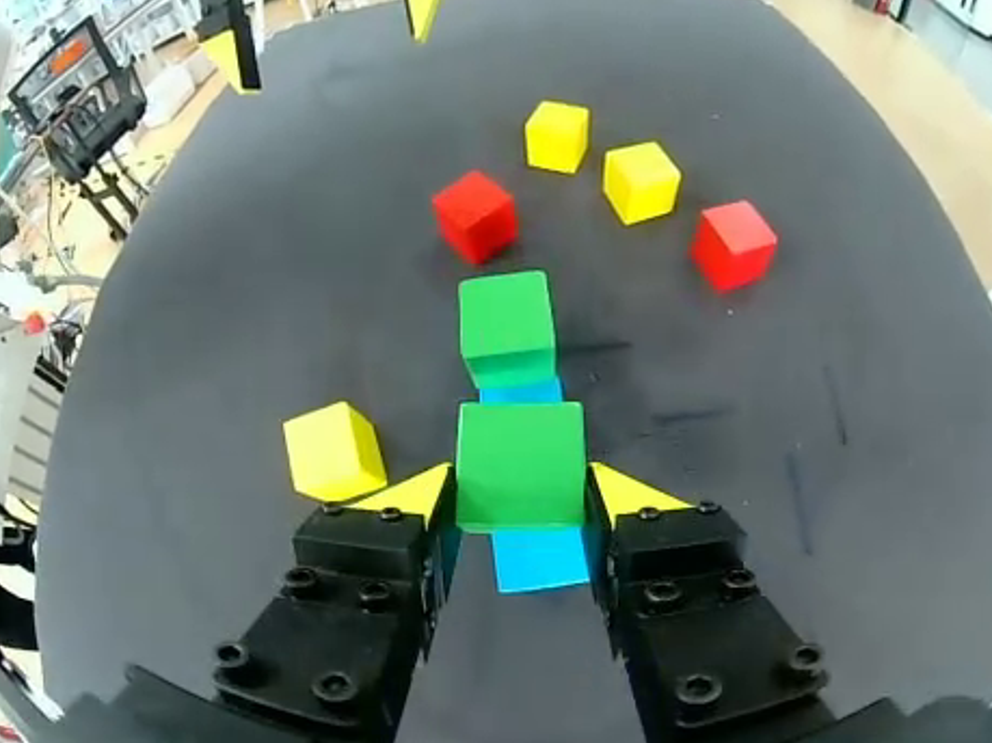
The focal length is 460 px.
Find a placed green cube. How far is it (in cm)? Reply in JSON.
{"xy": [506, 327], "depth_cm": 14.7}
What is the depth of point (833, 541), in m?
0.148
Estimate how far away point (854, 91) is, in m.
0.334
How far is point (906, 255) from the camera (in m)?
0.227
